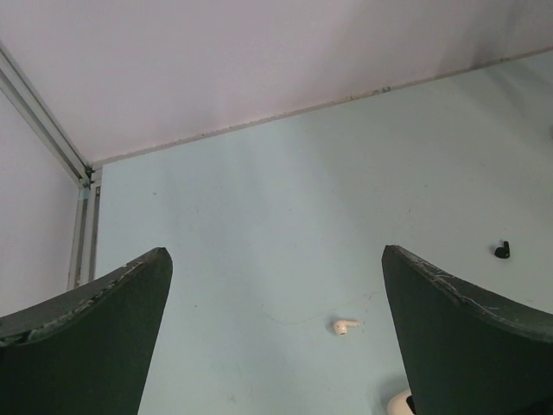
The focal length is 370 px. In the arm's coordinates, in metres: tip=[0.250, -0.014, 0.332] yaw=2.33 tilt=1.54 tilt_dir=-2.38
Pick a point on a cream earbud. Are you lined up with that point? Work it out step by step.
Cream earbud: at (341, 324)
Spot straight below the gripper: (316, 411)
Error right in the picture ≈ 0.037 m
Error up in the picture ≈ 0.093 m
Picture right, in the arm's axes = (cos(yaw), sin(yaw)) = (cos(2.33), sin(2.33)) = (-0.688, 0.725)
Picture up, in the arm's axes = (-sin(yaw), cos(yaw)) = (-0.725, -0.688)
Move = error right · picture right + error up · picture up = 0.037 · (-0.688, 0.725) + 0.093 · (-0.725, -0.688) = (-0.093, -0.037) m
New position = tip + move = (0.250, -0.014) + (-0.093, -0.037) = (0.157, -0.051) m
Distance to move = √((-0.093)² + (-0.037)²) = 0.100 m
Lined up (within 0.02 m)? 0.100 ≥ 0.02, so no
